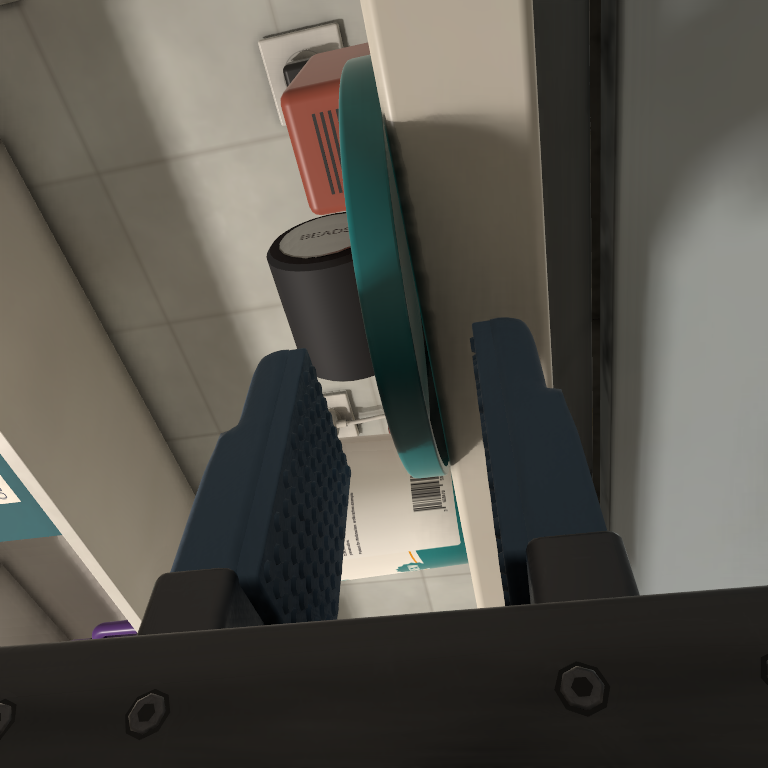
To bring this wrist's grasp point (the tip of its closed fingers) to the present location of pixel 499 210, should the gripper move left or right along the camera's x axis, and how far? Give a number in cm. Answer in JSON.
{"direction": "right", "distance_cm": 2.0}

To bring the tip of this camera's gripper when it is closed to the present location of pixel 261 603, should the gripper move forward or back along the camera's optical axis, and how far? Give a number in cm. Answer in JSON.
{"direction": "back", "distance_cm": 4.5}

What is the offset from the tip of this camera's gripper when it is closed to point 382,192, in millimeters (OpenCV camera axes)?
(-5, -41, -14)

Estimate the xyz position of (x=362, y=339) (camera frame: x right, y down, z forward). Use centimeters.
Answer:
(-1.7, -3.5, 49.5)

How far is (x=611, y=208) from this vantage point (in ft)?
0.505

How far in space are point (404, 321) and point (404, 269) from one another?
0.072m

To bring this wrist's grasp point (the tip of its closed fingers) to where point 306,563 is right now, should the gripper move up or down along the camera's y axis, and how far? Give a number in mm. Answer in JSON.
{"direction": "down", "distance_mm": 25}

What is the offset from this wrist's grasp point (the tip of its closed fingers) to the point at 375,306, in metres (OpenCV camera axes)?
(-0.006, -0.019, -0.012)

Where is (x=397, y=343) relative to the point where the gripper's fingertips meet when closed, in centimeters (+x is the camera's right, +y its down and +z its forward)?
(-0.2, -1.2, -1.0)

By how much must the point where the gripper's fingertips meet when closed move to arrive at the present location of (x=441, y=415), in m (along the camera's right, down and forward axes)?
(0.011, 0.004, 0.035)

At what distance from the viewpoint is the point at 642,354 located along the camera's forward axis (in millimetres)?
175

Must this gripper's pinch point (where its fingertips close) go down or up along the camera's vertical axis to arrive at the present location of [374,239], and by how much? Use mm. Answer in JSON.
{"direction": "up", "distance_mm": 32}

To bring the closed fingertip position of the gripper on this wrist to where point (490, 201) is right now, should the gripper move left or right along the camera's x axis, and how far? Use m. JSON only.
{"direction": "right", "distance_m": 0.018}

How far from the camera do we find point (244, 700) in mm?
62

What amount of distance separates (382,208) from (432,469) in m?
0.064

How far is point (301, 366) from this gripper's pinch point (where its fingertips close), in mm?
26

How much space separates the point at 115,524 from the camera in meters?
0.811

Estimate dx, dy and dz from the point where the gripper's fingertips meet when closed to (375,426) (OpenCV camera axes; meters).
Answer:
(-0.017, 0.059, 0.801)

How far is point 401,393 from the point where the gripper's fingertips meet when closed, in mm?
6
